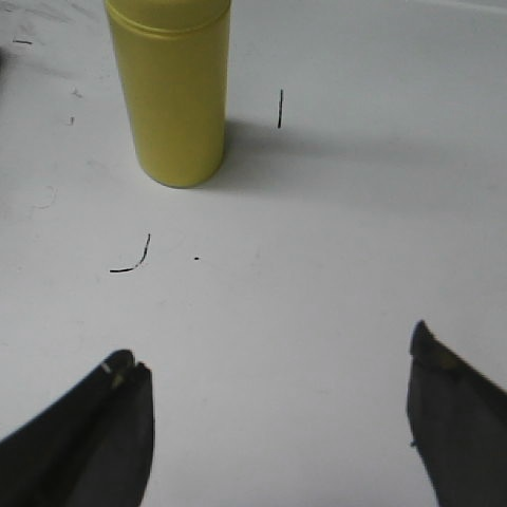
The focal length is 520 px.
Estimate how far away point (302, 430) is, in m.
0.314
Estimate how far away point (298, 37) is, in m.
0.451
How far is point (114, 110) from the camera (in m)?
0.398
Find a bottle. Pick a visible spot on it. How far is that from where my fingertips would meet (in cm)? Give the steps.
Where the fingertips would meet: at (280, 383), depth ≈ 11.7 cm
Bottle: at (169, 95), depth ≈ 28.7 cm
Forward = object depth − fingertip depth = 28.7 − 11.7 = 17.0 cm
Right of the fingertips ≈ -5.7 cm
Down from the fingertips ≈ -11.2 cm
Total distance = √(forward² + right² + down²) = √(17.0² + (-5.7)² + (-11.2)²) = 21.1 cm
